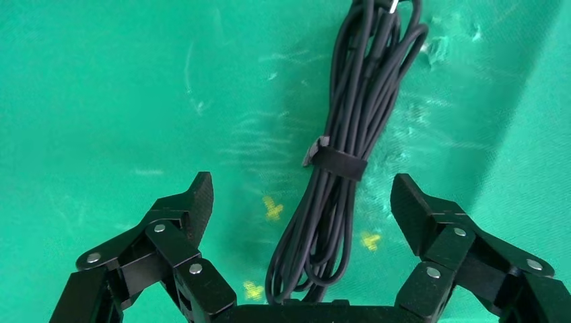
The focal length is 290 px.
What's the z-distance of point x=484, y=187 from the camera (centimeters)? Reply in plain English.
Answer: Measured from the camera, point x=484, y=187 is 16.6 centimeters away.
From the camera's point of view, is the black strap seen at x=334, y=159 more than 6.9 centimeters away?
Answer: Yep
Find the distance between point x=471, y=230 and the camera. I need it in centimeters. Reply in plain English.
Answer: Point x=471, y=230 is at a depth of 10.7 centimeters.
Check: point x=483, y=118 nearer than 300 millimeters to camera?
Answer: Yep
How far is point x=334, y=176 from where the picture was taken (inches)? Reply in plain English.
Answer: The z-distance from the camera to point x=334, y=176 is 6.1 inches.
